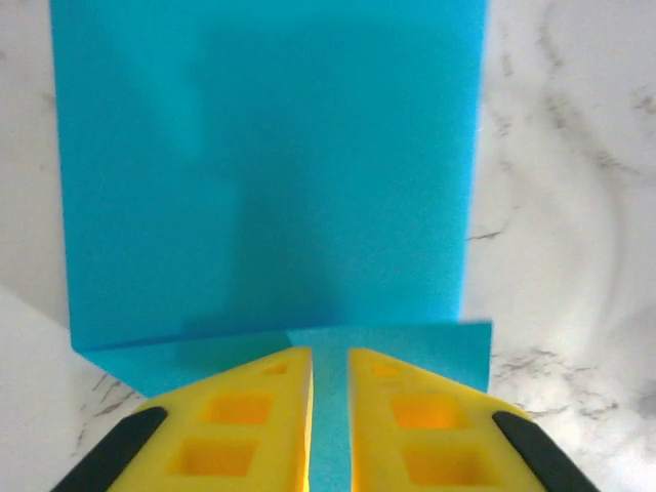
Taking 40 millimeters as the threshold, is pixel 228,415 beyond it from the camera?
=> yep
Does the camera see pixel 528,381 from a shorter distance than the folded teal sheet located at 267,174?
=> nope
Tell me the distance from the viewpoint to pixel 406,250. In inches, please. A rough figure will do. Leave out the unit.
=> 4
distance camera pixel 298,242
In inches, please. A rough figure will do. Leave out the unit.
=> 4
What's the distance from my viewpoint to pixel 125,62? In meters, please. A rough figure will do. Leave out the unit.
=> 0.07
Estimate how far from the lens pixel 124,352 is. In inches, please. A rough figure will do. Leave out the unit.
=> 3
